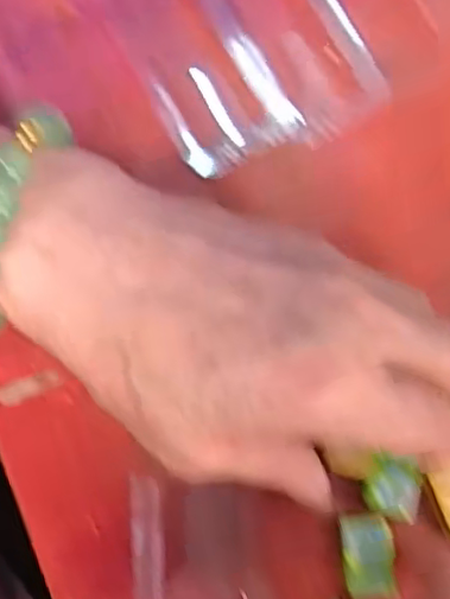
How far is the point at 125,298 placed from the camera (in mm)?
184

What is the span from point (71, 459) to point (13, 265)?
9.8cm

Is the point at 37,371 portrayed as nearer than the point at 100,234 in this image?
No

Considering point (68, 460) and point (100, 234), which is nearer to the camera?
point (100, 234)

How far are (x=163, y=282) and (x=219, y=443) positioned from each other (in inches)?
2.00

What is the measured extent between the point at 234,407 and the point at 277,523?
0.089m

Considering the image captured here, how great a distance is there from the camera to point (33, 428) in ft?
0.823

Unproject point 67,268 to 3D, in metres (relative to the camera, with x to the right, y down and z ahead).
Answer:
(-0.041, -0.008, 0.183)

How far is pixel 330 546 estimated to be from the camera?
256 mm

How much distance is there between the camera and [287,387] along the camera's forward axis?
0.185 m

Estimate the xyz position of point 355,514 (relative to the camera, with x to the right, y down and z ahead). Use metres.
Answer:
(0.046, 0.077, 0.255)

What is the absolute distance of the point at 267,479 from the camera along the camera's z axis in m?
0.228

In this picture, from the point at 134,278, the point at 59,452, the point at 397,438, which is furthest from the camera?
the point at 59,452

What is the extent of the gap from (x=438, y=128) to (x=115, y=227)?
170 mm

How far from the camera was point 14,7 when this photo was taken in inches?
11.24

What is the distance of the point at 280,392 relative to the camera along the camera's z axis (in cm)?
18.6

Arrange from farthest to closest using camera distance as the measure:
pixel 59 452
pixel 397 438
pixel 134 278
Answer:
pixel 59 452
pixel 397 438
pixel 134 278

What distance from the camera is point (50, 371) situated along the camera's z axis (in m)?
0.256

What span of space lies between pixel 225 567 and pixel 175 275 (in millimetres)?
124

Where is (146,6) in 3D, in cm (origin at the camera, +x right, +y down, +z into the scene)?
(-3.3, -12.0, 30.1)

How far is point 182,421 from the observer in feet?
0.637

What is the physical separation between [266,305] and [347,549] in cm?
11.2
